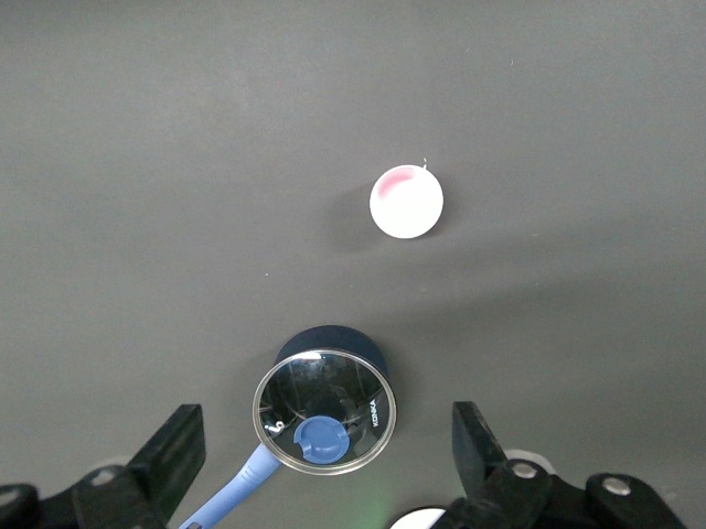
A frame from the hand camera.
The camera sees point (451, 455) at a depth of 61.6cm.
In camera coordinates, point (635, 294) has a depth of 55.3cm.
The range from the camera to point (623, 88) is 48.7cm.
